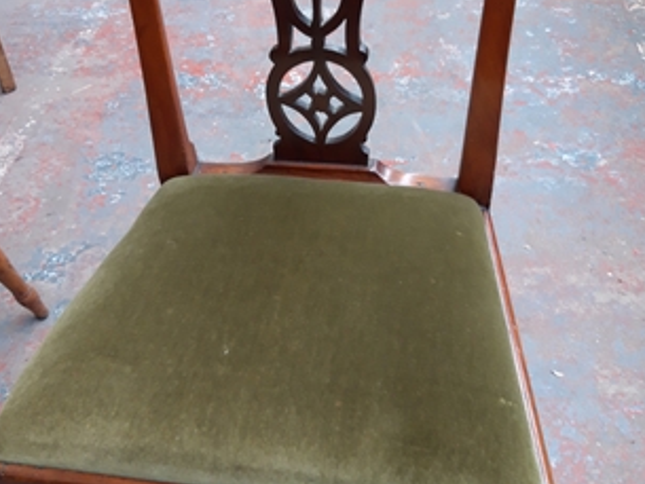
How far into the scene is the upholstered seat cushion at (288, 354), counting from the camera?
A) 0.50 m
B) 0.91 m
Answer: B)
